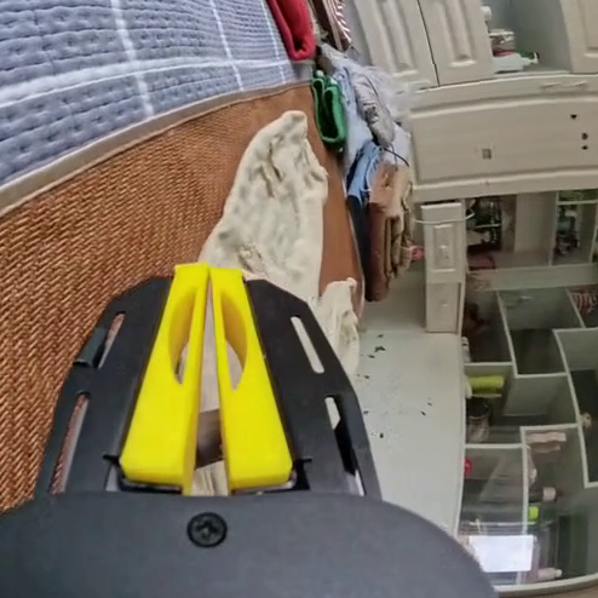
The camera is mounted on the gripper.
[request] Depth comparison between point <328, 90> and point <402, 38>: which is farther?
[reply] point <402, 38>
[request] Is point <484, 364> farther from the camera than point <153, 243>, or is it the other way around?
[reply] point <484, 364>
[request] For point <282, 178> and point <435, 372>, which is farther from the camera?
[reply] point <435, 372>
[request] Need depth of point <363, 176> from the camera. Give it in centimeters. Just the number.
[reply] 105.3
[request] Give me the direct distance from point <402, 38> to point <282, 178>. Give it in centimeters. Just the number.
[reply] 136.3
